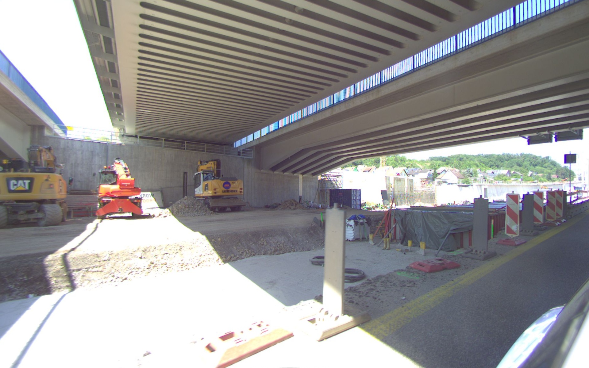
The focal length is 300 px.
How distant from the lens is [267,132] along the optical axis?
32.4 m

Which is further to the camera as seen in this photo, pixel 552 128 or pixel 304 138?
pixel 304 138

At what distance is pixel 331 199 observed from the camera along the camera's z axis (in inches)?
1445

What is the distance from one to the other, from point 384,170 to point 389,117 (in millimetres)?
58318

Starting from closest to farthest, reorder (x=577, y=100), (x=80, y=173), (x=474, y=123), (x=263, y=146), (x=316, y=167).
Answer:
1. (x=577, y=100)
2. (x=474, y=123)
3. (x=80, y=173)
4. (x=263, y=146)
5. (x=316, y=167)

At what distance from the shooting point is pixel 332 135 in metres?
24.1

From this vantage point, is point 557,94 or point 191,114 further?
point 191,114

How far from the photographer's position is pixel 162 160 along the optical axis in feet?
94.7

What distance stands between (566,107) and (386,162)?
64707 millimetres

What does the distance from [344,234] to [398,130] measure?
9.74 m

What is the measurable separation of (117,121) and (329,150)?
67.9ft

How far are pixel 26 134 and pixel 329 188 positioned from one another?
31624 mm

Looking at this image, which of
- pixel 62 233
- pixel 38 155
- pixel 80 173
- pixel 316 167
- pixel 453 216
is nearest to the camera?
pixel 453 216

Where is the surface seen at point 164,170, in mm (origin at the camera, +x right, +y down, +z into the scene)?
(-11981, -895, 28931)

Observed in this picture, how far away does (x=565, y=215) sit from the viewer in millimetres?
13380

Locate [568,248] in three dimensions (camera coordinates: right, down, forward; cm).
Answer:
(647, 152, 709)

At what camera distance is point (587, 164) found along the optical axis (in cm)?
4981

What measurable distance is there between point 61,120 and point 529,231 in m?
34.3

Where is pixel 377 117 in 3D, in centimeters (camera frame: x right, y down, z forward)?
(563, -394, 1971)

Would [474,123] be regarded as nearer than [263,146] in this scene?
Yes

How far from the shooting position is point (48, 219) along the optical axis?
46.4 feet

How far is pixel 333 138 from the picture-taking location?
2348 centimetres

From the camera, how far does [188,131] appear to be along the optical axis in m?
28.6
